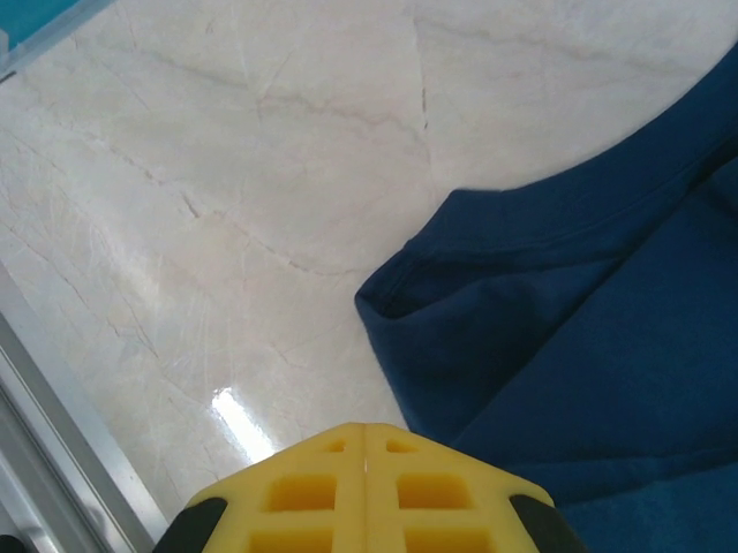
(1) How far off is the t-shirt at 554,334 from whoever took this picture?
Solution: The camera is 17.5cm from the t-shirt at 554,334.
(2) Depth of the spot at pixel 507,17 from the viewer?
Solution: 18.6cm, roughly.
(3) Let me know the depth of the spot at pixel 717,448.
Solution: 16.7cm.
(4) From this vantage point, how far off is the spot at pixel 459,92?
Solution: I'd estimate 18.4cm.
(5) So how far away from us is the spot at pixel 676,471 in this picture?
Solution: Maybe 16.6cm.
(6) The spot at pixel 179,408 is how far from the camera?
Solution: 17.7cm from the camera.
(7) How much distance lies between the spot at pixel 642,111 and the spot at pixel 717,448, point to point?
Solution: The distance is about 13.3cm.
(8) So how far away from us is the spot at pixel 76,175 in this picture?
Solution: About 19.0cm from the camera.
